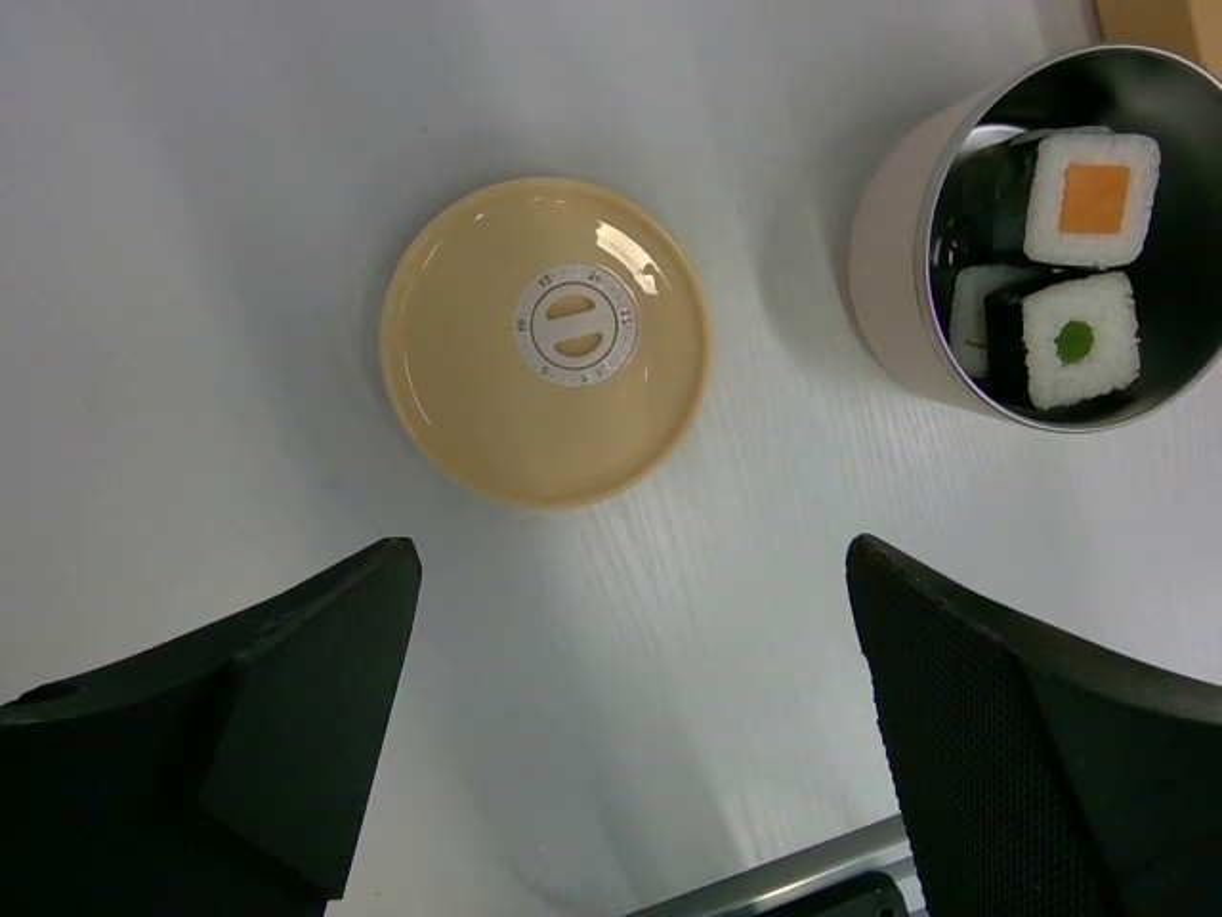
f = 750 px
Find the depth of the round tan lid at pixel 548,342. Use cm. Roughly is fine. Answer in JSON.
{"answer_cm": 26}
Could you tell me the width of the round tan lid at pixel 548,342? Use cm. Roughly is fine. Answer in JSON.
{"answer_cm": 12}
